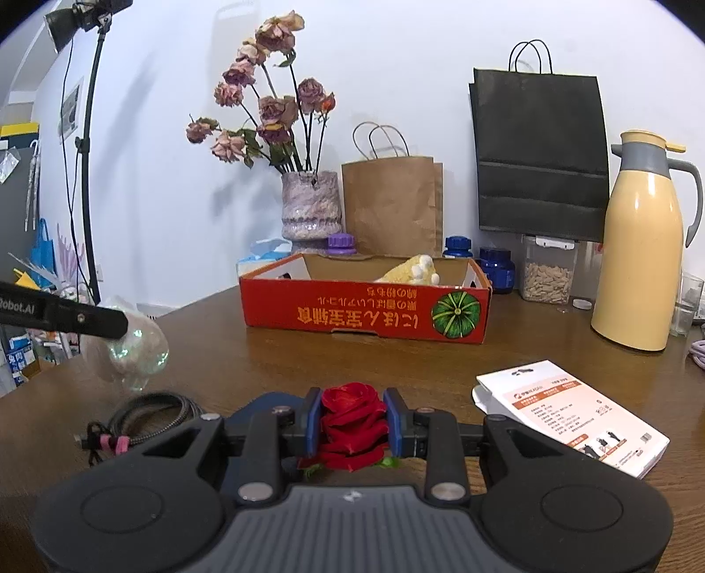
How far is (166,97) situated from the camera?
80.9 centimetres

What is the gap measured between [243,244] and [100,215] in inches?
36.73

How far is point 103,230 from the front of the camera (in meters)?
1.140

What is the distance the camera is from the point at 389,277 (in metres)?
0.417

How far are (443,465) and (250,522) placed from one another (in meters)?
0.043

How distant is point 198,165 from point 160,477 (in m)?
1.035

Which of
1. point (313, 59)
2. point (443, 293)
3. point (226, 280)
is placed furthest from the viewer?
point (226, 280)

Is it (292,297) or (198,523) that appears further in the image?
(292,297)

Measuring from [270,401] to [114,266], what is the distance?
140.8cm

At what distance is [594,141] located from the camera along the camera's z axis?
393mm

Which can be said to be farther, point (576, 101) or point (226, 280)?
point (226, 280)

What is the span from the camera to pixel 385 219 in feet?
2.073

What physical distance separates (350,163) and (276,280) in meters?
0.376

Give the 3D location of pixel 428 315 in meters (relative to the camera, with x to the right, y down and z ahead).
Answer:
(0.087, -0.003, 0.377)

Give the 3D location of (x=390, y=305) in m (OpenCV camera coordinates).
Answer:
(0.044, -0.015, 0.384)

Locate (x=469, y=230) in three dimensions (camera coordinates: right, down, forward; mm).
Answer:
(246, -187, 649)

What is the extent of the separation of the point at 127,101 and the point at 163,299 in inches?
34.25

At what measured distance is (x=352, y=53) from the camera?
58.9 centimetres

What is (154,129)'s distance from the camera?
0.867 m

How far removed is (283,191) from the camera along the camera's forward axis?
0.648 m

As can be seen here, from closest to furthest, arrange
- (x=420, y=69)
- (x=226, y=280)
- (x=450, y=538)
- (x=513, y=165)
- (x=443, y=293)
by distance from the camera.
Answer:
(x=450, y=538)
(x=443, y=293)
(x=513, y=165)
(x=420, y=69)
(x=226, y=280)

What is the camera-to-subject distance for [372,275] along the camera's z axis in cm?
60.7

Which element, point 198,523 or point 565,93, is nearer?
point 198,523
